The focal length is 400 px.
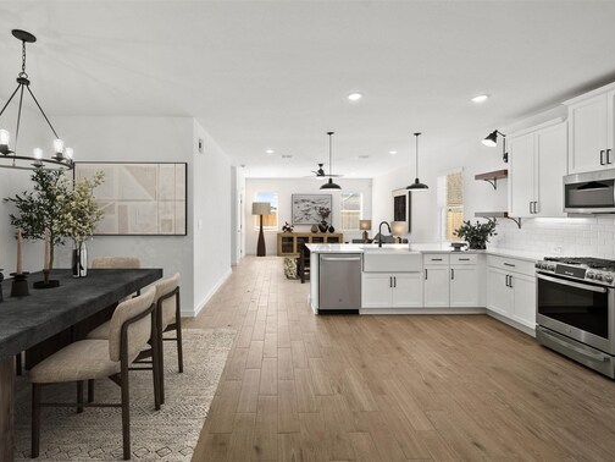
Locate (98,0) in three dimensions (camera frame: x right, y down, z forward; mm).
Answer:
(-1285, -1411, 2369)

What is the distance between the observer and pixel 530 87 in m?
4.03

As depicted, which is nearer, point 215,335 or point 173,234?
point 215,335

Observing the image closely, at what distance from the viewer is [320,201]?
12.8 metres

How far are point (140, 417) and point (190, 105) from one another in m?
3.35

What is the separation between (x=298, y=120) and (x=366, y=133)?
53.4 inches

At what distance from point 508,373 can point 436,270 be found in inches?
80.2

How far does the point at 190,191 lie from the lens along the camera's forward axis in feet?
16.9

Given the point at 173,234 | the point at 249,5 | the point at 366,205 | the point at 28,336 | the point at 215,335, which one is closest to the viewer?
the point at 28,336

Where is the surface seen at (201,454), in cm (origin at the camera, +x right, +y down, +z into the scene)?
(-59, 124, 218)

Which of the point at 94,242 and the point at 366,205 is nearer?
the point at 94,242

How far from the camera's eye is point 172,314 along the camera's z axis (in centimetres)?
309

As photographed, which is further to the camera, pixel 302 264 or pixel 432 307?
pixel 302 264

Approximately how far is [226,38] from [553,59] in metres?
2.66

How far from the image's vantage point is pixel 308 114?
16.2 feet

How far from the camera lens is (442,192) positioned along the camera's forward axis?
7498mm

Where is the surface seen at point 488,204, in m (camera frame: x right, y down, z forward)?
(2.60, -0.38, 5.82)

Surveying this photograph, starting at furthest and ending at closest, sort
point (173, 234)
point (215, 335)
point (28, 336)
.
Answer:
1. point (173, 234)
2. point (215, 335)
3. point (28, 336)

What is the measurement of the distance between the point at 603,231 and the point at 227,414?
13.1ft

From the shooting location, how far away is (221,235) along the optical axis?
7.62 metres

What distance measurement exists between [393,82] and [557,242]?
271 centimetres

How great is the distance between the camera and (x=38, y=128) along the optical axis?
4.91 m

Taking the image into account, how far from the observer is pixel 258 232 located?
1278 cm
